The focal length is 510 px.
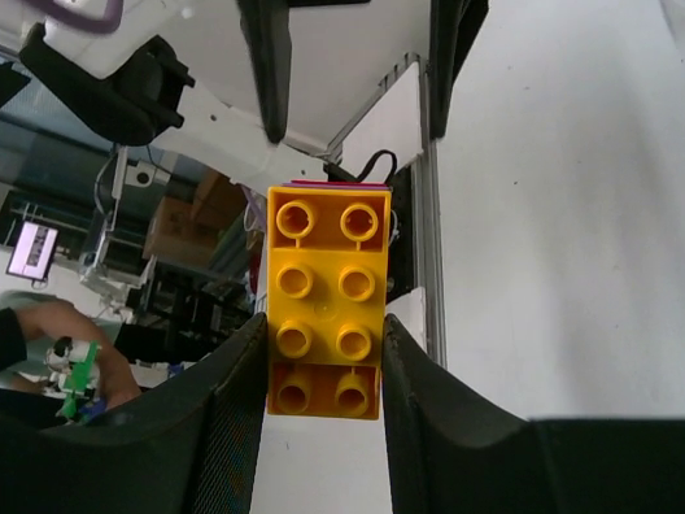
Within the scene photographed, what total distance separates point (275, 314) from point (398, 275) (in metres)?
0.536

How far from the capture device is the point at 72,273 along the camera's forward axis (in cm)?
323.8

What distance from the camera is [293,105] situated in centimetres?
95.8

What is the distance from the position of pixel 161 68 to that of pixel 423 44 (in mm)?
495

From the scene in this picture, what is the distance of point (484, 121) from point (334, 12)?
1.082 feet

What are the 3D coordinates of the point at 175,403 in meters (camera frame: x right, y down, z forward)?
(-0.027, 0.023, 0.081)

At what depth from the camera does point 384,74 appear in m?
0.883

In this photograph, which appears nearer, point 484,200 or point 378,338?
point 378,338

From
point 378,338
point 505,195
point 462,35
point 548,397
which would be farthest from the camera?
point 505,195

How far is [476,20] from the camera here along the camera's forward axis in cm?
21.5

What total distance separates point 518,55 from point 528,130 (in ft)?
0.377

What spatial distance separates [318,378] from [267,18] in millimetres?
128

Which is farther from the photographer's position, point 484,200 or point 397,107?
point 397,107

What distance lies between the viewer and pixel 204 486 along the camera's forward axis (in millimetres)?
75

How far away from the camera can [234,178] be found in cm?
54.5

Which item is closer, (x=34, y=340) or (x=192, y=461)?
(x=192, y=461)

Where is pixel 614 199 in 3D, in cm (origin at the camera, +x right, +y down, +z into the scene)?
(22.6, -4.8, 41.7)

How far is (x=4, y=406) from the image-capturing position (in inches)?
42.64

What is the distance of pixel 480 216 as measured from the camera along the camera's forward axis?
1.848 feet

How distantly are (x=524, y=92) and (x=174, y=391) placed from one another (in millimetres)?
564

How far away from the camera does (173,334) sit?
2322 millimetres

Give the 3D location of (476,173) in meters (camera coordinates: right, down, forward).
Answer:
(0.157, -0.098, 0.594)

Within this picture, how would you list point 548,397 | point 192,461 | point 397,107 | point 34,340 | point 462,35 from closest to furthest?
point 192,461 → point 462,35 → point 548,397 → point 397,107 → point 34,340
